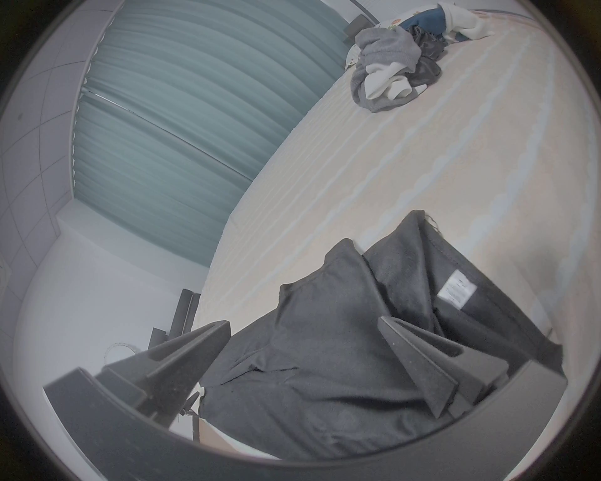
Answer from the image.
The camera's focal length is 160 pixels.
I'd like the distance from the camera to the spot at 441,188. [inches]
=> 5 inches.
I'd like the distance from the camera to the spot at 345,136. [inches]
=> 13 inches.
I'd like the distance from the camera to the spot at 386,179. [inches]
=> 7 inches.
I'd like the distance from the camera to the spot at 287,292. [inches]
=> 9 inches.
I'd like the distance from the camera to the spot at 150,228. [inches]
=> 66 inches.
